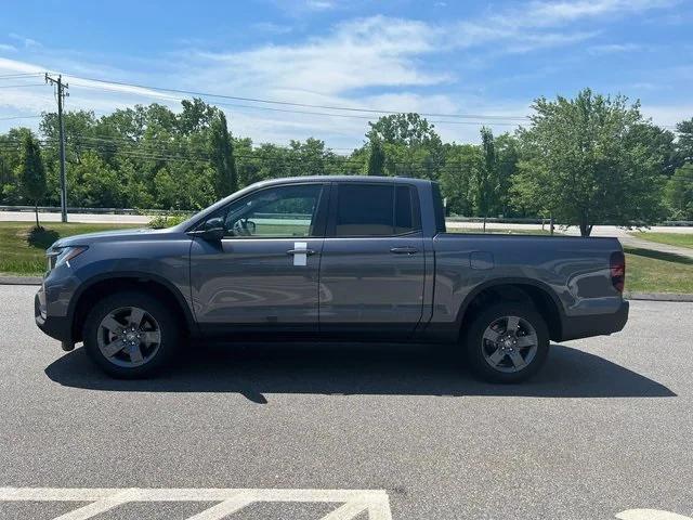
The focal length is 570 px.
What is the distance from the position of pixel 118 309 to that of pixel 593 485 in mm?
4029

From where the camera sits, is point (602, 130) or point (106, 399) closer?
point (106, 399)

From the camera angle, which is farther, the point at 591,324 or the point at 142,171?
the point at 142,171

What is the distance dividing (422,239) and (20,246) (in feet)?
65.3

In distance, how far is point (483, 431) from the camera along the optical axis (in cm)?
422

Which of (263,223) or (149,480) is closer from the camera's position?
(149,480)

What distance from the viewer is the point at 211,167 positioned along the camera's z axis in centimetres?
4662

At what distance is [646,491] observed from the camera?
3.37 m

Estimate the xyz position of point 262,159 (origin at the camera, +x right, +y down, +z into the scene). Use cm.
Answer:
(-982, -1172, 6719)

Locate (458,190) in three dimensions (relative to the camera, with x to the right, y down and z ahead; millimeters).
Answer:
(12545, -7818, 64250)

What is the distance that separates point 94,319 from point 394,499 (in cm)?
331

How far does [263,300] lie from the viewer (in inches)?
203

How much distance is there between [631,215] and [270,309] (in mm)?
24383

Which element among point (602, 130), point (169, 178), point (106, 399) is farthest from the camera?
point (169, 178)

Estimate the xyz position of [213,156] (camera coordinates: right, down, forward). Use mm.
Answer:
(-9901, -7719, 42844)

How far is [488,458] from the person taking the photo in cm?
376

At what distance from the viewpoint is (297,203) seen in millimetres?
5352

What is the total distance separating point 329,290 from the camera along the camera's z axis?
514cm

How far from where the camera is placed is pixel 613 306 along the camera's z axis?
210 inches

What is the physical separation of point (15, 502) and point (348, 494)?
5.86ft

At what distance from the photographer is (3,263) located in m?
13.4

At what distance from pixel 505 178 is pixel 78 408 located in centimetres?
5418

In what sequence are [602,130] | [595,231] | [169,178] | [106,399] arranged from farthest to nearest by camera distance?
[169,178] → [595,231] → [602,130] → [106,399]
